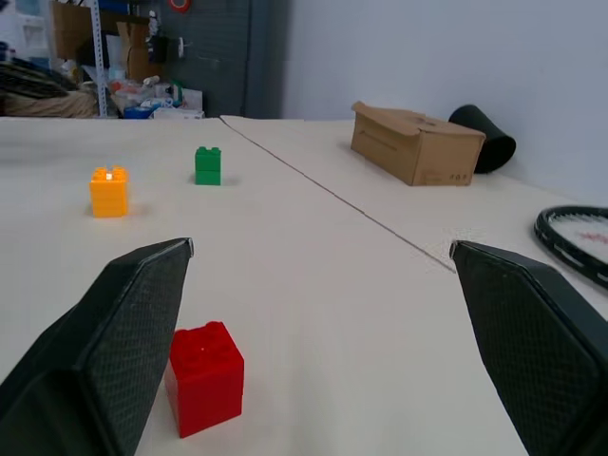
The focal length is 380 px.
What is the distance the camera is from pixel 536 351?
2.60 inches

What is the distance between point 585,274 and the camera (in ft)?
1.156

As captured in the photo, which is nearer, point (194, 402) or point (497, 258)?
point (497, 258)

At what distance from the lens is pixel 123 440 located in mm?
62

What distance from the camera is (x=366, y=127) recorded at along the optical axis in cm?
63.8

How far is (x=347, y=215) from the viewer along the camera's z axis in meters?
0.419

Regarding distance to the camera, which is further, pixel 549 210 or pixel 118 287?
pixel 549 210

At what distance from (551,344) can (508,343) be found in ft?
0.038

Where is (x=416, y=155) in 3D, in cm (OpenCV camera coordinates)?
(16.7, -10.3, 53.8)

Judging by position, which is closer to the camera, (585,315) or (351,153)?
(585,315)

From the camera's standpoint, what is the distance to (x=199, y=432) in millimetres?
173

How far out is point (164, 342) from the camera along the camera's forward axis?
0.263 ft

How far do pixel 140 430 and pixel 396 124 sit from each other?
0.547 metres

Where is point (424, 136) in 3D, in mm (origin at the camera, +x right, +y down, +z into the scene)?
(176, -128, 530)

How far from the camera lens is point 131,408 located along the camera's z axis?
0.212 ft

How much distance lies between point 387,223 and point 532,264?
0.347 meters

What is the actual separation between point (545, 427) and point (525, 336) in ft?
0.049

